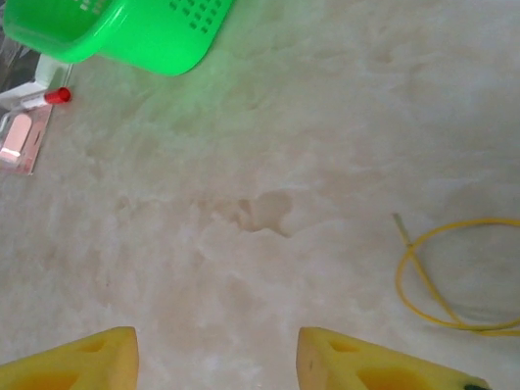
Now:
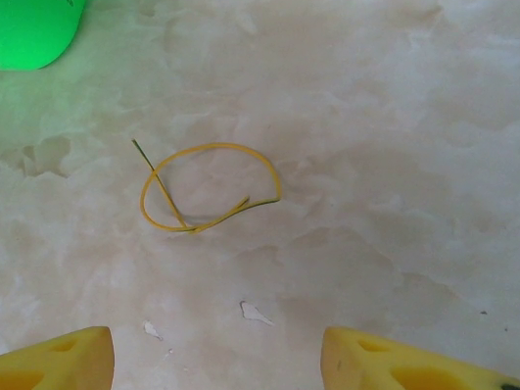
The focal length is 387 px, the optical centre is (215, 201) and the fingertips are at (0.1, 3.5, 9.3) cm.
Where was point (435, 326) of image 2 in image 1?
out of view
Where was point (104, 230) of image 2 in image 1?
[338, 303]
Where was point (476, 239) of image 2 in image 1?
out of view
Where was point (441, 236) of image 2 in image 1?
out of view
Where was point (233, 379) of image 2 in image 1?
out of view
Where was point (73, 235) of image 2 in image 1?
[300, 302]
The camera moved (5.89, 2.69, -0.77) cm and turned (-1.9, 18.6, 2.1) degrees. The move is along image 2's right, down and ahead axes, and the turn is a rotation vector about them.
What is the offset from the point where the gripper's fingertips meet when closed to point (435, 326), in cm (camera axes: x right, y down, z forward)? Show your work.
Match in image 1: out of view, so can't triangulate
Depth by eye ≈ 14.3 cm
Right of the camera = (x − centre x) × depth ÷ focal length = (435 − 215) × 14.3 ÷ 387 = 8.1 cm
Down from the camera = (y − centre y) × depth ÷ focal length = (326 − 201) × 14.3 ÷ 387 = 4.6 cm
Offset = (right, down, depth) − fingertips = (8.1, 4.6, 14.3) − (0.1, 3.5, 9.3) = (8.0, 1.1, 5.0) cm
Between the fingers? no
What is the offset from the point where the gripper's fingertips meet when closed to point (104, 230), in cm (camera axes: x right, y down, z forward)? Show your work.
Match in image 1: (338, 303)
Lens distortion: small
Corrected for the turn = (338, 303) rotated by (1.9, -18.6, -2.1) degrees = (211, 283)
Disparity in x = 211 − 104 = 107 px
Pixels from centre = 211 − 215 = -4 px
Depth = (focal length × move right − pixels from centre × move ahead) ÷ disparity = (387 × 5.89 − (-4) × (-0.77)) ÷ 107 = (2279.43 − 3.08) ÷ 107 = 2276.35 ÷ 107 = 21.3 cm
Right of the camera = (x − centre x) × depth ÷ focal length = (104 − 215) × 21.3 ÷ 387 = -6.1 cm
Down from the camera = (y − centre y) × depth ÷ focal length = (230 − 201) × 21.3 ÷ 387 = 1.6 cm
Offset = (right, down, depth) − fingertips = (-6.1, 1.6, 21.3) − (0.1, 3.5, 9.3) = (-6.2, -1.9, 12.0) cm
Between the fingers? no
